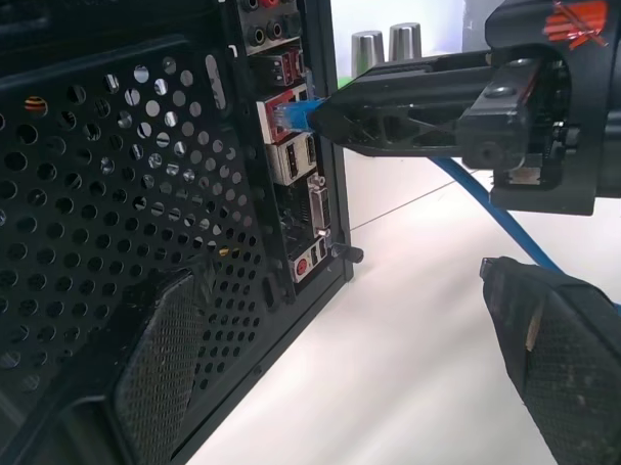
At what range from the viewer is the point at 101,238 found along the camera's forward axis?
0.412 feet

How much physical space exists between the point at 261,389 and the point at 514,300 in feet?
0.522

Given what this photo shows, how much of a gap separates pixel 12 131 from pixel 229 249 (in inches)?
3.47

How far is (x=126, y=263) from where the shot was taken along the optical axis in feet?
0.438

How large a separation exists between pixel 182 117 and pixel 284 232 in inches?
3.40

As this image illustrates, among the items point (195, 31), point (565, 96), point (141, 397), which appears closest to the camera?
point (141, 397)

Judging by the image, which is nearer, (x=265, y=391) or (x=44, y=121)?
(x=44, y=121)

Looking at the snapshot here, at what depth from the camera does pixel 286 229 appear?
20.9cm

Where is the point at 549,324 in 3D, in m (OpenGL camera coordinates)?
(0.043, -0.017, -0.071)

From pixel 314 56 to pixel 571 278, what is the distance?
14.8cm

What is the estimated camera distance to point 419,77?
125mm

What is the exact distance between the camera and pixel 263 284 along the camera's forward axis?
0.198 meters

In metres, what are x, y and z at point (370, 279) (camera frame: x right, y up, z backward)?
(0.040, -0.031, -0.268)

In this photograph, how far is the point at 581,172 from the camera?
4.09 inches

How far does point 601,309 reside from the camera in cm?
6.6

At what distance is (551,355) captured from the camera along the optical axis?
2.79 inches

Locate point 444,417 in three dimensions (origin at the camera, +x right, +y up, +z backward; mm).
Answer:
(62, -86, -185)

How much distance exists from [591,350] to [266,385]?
0.177m

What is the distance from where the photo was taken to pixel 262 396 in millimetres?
208

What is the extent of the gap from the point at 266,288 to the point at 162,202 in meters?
0.079

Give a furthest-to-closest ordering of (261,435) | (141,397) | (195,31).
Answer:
1. (261,435)
2. (195,31)
3. (141,397)

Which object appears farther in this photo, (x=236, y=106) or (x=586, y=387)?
(x=236, y=106)

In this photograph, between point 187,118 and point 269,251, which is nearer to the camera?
point 187,118
